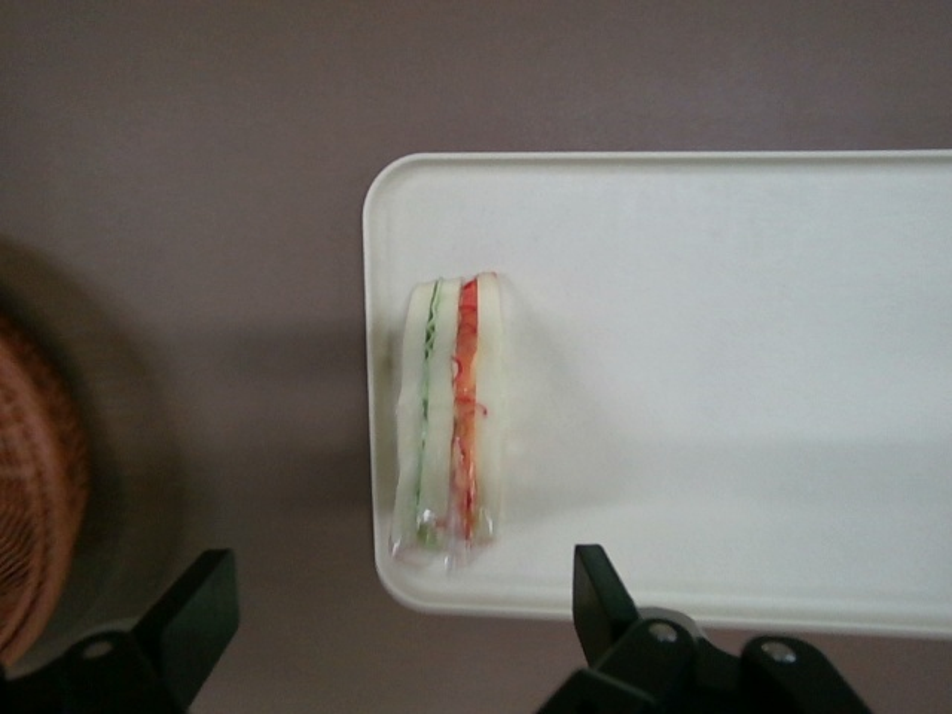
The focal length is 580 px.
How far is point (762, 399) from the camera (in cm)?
32.4
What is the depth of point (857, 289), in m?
0.308
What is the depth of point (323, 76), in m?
0.312
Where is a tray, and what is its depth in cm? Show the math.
Position in the image: (714, 372)
Edges: (657, 153), (657, 606)
Size in the image = 606 − 153 = 453 px
True size ≈ 26.5 cm
Depth = focal length × true size ÷ size in the image = 580 × 26.5 ÷ 453 = 33.9 cm
